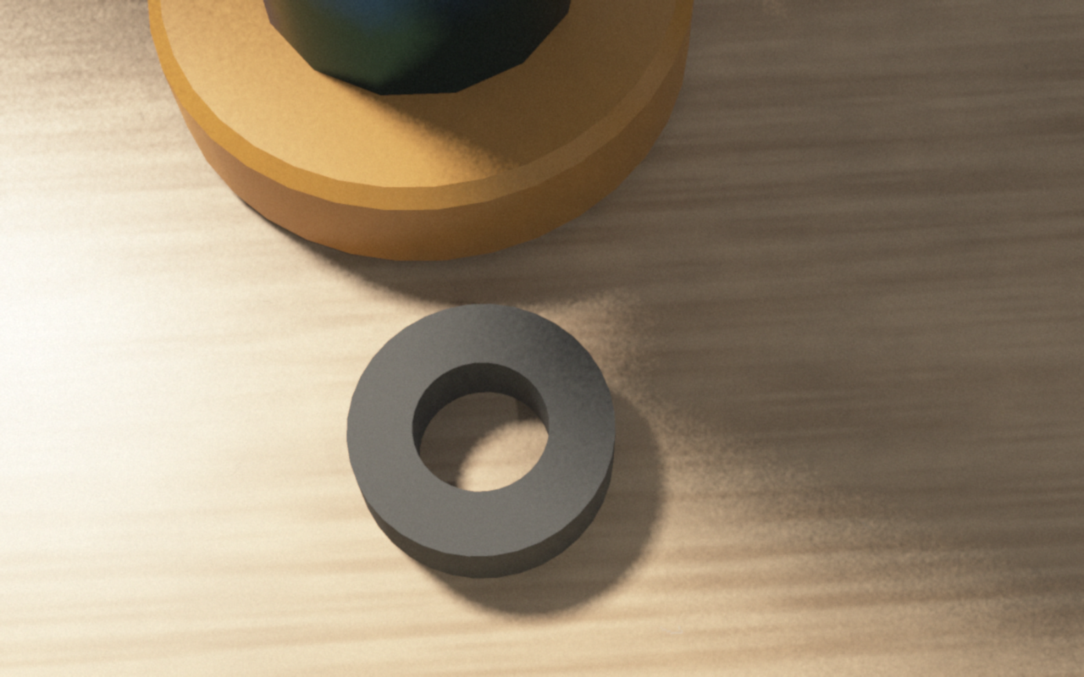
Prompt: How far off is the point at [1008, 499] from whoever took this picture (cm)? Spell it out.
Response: thirty-seven centimetres

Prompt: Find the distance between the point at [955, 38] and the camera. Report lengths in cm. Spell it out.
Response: forty-two centimetres

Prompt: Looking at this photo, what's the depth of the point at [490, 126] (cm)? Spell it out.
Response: thirty-eight centimetres

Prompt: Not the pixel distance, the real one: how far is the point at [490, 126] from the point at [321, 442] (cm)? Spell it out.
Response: nine centimetres

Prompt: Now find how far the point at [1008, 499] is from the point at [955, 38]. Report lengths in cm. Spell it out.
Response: thirteen centimetres

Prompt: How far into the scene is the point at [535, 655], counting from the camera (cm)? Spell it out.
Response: thirty-six centimetres

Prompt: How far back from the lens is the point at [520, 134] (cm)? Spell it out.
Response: thirty-seven centimetres

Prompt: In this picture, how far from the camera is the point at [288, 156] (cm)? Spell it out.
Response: thirty-seven centimetres

